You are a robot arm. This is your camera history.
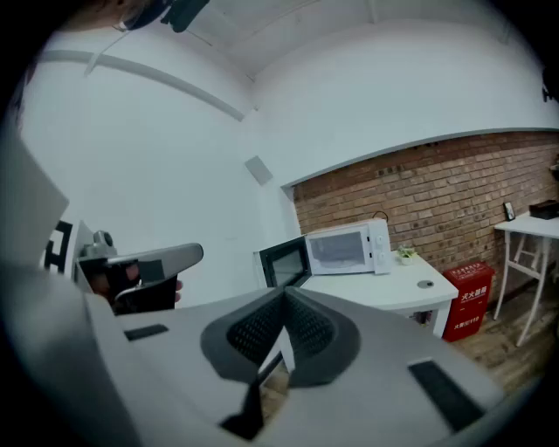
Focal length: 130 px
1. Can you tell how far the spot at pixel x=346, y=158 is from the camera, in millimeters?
Approx. 765 mm.
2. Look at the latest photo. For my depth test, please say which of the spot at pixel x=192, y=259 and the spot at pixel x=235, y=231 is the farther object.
The spot at pixel x=235, y=231.
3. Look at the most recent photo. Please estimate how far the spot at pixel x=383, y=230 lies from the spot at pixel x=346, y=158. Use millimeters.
Approx. 535 mm.
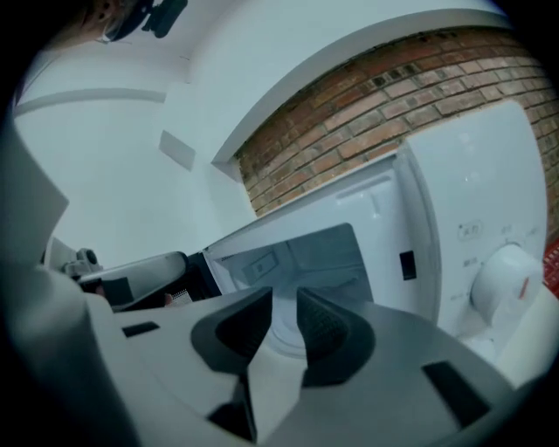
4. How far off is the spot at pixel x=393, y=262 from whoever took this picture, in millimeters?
Approx. 74 mm.
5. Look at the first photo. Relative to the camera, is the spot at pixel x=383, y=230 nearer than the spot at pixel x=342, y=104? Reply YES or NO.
YES.
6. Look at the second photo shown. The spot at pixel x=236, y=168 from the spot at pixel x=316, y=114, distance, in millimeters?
Approx. 479 mm.
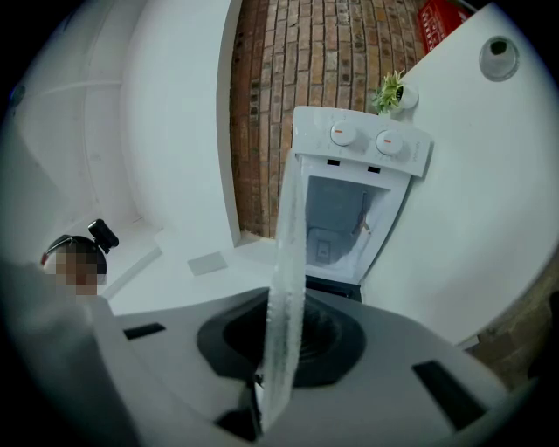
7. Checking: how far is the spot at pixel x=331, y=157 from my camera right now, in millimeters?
Approx. 215 mm.
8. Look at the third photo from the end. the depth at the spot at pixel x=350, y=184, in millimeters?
Approx. 899 mm.
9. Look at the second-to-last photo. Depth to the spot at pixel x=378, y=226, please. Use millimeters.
Approx. 76 mm.
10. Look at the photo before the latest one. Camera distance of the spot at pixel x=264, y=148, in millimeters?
Approx. 554 mm.
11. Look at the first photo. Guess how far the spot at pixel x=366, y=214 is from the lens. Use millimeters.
Approx. 851 mm.
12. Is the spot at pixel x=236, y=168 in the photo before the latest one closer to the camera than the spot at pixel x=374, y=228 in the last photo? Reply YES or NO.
NO.
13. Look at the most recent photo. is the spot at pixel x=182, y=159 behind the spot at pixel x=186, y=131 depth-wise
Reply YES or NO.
YES.
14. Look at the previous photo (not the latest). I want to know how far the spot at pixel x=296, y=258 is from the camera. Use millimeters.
Approx. 467 mm.
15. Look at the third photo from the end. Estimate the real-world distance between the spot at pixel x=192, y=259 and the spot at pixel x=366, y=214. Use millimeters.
Approx. 1013 mm.
